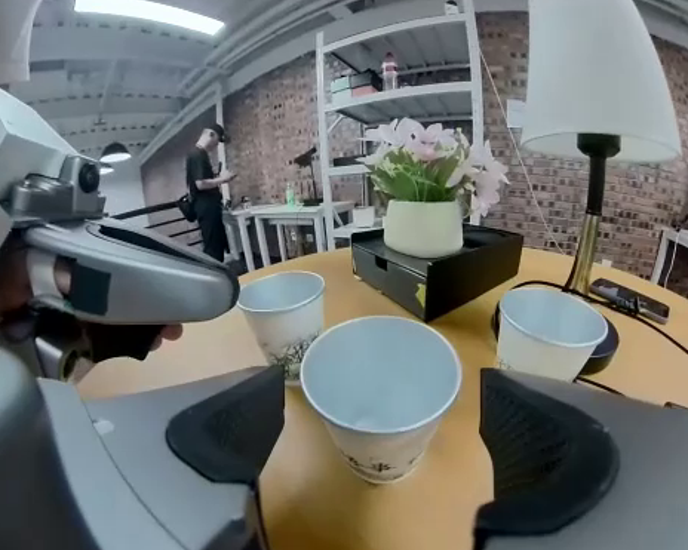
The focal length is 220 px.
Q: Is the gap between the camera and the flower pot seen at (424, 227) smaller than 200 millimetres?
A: No.
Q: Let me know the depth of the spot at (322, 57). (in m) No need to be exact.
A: 1.09 metres or so.
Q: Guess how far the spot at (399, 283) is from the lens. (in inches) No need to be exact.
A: It's 11 inches away.
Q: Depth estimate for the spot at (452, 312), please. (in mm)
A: Approximately 275 millimetres.
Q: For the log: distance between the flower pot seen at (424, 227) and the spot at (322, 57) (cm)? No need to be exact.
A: Somewhere around 159 centimetres.
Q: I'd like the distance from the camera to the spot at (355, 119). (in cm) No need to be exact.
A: It's about 148 centimetres away.
